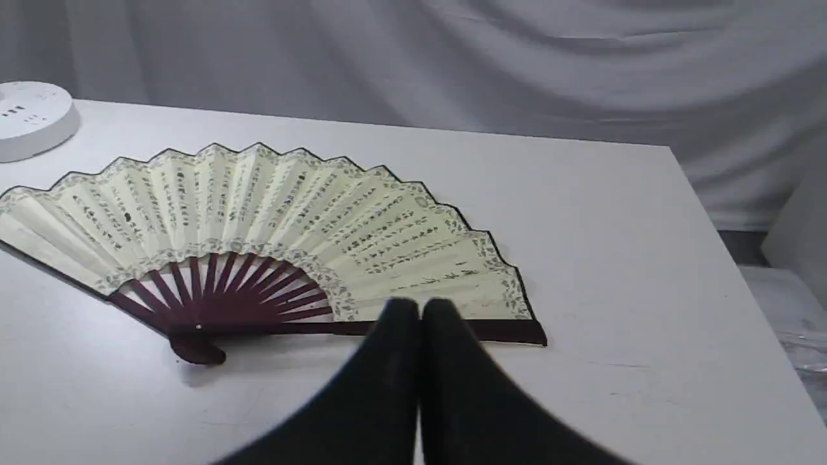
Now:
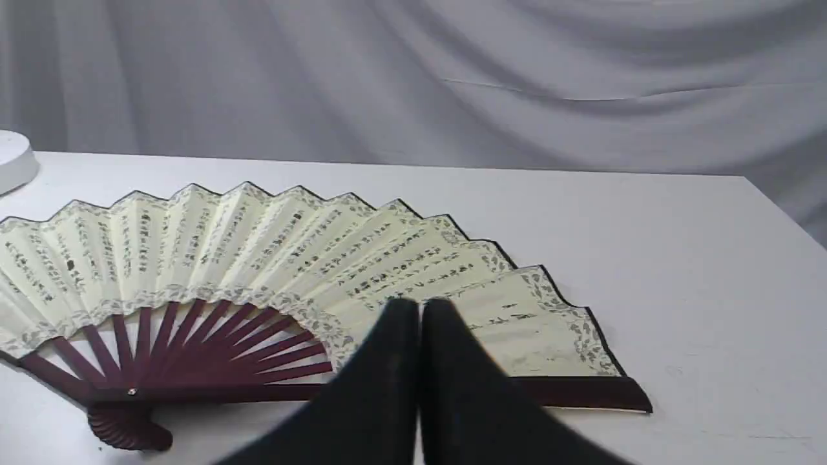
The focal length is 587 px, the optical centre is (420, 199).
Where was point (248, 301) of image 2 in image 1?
[269, 255]
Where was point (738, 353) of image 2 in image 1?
[618, 304]
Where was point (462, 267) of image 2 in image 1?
[429, 230]
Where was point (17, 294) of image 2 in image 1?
[94, 242]
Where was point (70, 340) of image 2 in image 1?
[140, 280]
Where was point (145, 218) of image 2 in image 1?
[180, 176]
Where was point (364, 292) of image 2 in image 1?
[354, 250]
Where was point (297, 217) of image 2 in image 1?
[301, 178]
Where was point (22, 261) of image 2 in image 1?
[90, 213]
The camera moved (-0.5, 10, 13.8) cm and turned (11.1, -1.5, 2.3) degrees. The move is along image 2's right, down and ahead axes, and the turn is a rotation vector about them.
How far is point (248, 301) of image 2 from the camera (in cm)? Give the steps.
In image 1: (269, 255)
Lens distortion: small
With the camera's turn undone = (269, 255) rotated by (-11.1, 1.5, -2.3) degrees = (285, 379)
Shift in y = 379 − 301 = 78 px
Pixels from centre = 379 − 199 = 180 px
Depth = (focal length × move down − pixels from centre × move ahead) / shift = (587 × 10 − 180 × 13.8) / 78 = (5870 − 2484) / 78 = 3386 / 78 = 43.4 cm
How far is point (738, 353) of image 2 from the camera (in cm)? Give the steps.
In image 1: (618, 304)
Lens distortion: small
With the camera's turn undone = (618, 304) rotated by (-11.1, 1.5, -2.3) degrees = (653, 420)
Shift in x = 653 − 738 = -85 px
Pixels from centre = 653 − 420 = 233 px
Depth = (focal length × move right − pixels from centre × move ahead) / shift = (587 × (-0.5) − 233 × 13.8) / (-85) = (-293.5 − 3215.4) / (-85) = -3508.9 / (-85) = 41.3 cm
